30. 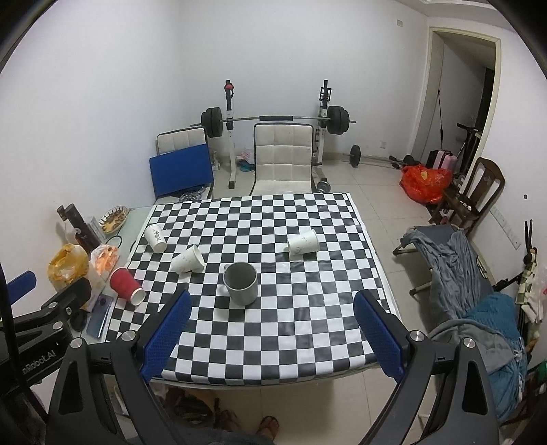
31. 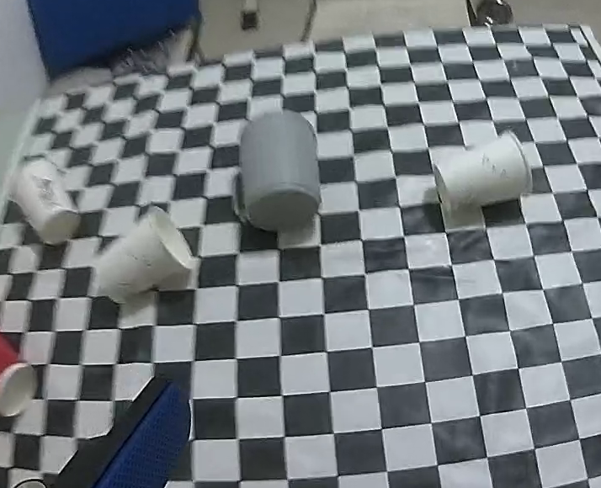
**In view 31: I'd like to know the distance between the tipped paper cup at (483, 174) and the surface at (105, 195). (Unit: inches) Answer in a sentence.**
The surface at (105, 195) lies at a distance from the tipped paper cup at (483, 174) of about 18.1 inches.

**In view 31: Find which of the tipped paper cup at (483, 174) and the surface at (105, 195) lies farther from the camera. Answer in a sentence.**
Looking at the tipped paper cup at (483, 174) and the surface at (105, 195), the one further back is the surface at (105, 195).

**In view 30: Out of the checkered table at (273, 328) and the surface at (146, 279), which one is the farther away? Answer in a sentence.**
Of the checkered table at (273, 328) and the surface at (146, 279), the one farther from the camera is the surface at (146, 279).

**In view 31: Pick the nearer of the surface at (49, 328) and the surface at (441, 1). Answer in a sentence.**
The nearer to the camera, of the surface at (49, 328) and the surface at (441, 1), is the surface at (49, 328).

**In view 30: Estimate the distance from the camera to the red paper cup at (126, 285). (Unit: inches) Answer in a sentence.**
The picture puts the red paper cup at (126, 285) at a depth of 20.4 inches.

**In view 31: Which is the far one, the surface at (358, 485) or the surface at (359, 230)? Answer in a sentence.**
When the surface at (358, 485) and the surface at (359, 230) are compared by camera distance, the farther is the surface at (359, 230).

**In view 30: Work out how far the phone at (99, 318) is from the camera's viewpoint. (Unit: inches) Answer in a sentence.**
Judging by eye, the phone at (99, 318) is 19.0 inches from the camera.

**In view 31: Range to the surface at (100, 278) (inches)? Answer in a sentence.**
The camera sees the surface at (100, 278) at a depth of 20.3 inches.

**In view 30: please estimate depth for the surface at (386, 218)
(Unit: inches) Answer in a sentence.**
The surface at (386, 218) sits 73.9 inches from the camera.

